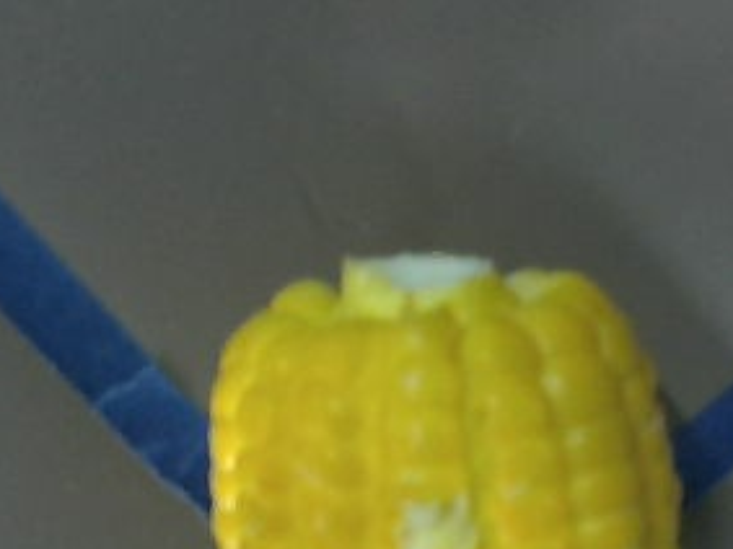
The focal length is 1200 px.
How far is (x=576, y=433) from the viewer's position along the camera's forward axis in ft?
0.370

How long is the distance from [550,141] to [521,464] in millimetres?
58

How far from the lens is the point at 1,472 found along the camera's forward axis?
15.3cm

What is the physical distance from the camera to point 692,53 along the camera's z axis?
0.157m

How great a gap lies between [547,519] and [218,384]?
0.038 metres

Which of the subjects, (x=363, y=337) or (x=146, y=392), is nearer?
(x=363, y=337)

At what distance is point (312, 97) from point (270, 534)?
0.059 m

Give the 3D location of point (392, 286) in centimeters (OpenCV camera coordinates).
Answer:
(0.3, 0.1, 12.2)

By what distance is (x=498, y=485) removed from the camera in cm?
11.0

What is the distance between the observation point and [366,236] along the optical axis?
155 millimetres

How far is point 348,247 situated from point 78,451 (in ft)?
0.142

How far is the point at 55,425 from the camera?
0.502 ft

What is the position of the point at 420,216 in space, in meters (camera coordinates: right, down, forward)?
(0.007, -0.007, 0.156)

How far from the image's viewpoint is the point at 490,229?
157mm

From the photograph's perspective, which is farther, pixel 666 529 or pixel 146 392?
pixel 146 392

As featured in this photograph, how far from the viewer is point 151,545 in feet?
0.512

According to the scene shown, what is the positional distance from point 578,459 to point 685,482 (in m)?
0.057

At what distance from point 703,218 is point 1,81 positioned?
3.57 inches

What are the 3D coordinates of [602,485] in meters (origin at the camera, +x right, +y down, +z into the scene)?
(0.023, 0.020, 0.113)

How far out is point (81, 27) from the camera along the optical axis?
14.9 centimetres

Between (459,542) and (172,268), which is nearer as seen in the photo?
(459,542)
